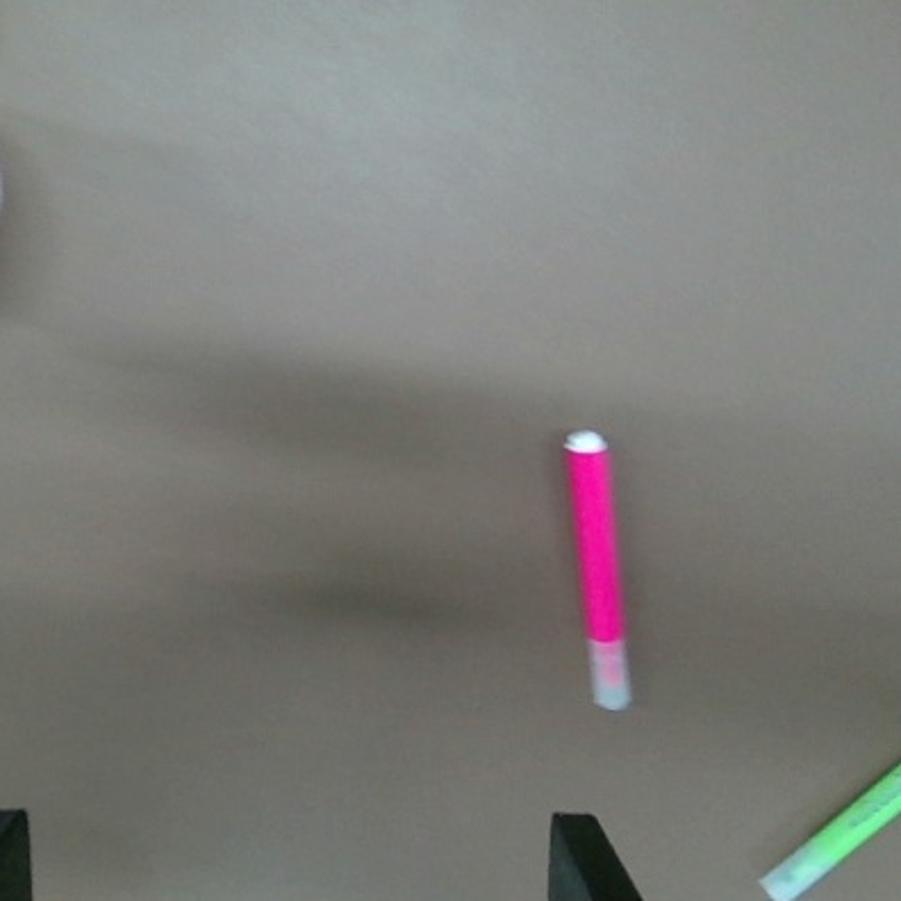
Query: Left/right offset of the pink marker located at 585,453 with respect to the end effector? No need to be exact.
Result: right: 11 centimetres
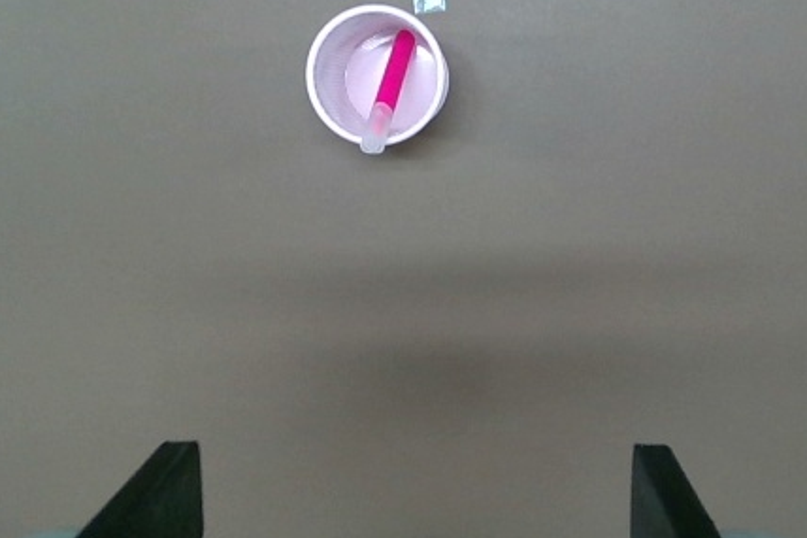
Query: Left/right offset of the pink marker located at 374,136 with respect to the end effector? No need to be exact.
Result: left: 5 centimetres
